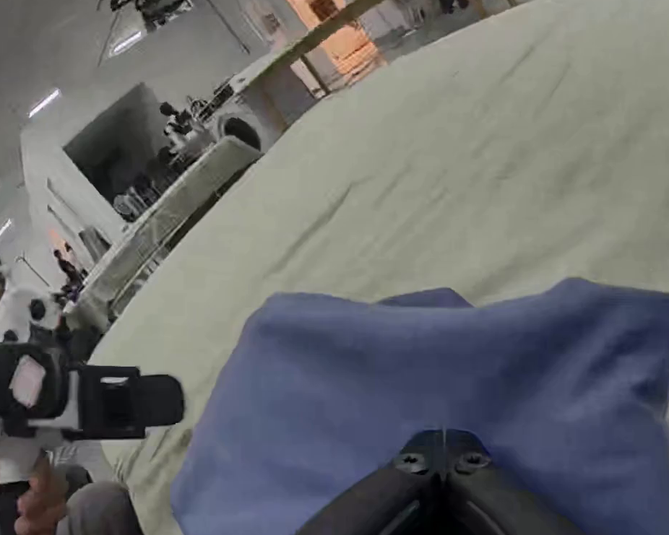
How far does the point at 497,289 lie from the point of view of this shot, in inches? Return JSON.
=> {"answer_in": 8}
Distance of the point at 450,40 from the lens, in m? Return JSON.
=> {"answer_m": 0.90}
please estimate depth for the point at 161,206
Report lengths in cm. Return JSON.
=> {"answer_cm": 192}
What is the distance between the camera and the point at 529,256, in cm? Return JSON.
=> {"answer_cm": 20}
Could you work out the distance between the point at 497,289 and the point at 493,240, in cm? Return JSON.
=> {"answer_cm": 4}
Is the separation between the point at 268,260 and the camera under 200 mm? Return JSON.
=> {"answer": false}
